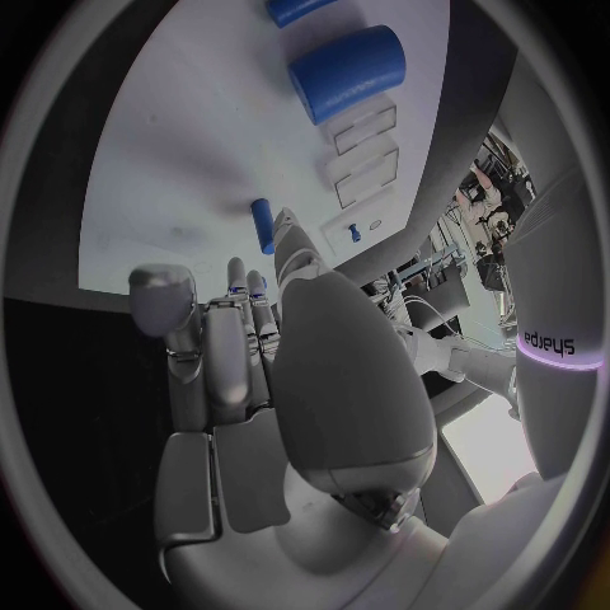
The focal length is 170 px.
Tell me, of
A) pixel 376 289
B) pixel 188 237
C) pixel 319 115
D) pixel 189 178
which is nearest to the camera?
pixel 319 115

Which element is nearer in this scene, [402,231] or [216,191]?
[216,191]

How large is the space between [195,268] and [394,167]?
0.242 m

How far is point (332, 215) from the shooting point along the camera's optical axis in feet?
0.679

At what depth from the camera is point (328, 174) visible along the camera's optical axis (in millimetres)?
144

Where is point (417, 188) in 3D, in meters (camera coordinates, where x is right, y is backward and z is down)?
(0.184, -0.208, -0.146)

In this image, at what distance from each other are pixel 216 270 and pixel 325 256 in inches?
7.11

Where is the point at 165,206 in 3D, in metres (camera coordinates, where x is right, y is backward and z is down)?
(-0.101, -0.097, -0.059)

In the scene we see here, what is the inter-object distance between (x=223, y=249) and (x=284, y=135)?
120 mm

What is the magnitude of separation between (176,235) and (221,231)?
4.6 cm

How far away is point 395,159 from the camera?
12.4cm

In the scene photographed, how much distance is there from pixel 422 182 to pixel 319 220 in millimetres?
188

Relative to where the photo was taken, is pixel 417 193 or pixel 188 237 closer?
pixel 188 237

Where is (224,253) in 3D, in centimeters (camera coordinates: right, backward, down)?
(-8.9, -18.6, -4.8)

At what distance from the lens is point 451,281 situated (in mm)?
1124

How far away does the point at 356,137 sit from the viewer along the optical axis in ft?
0.348

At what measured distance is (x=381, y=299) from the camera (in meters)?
1.572

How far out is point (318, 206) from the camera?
0.608 feet

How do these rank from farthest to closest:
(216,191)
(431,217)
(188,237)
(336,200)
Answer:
(431,217) → (336,200) → (188,237) → (216,191)

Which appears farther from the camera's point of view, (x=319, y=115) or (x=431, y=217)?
(x=431, y=217)

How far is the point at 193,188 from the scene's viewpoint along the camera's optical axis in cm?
10.1

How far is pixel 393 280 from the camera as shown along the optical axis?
129.5 cm

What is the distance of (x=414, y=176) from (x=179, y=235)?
0.289 meters
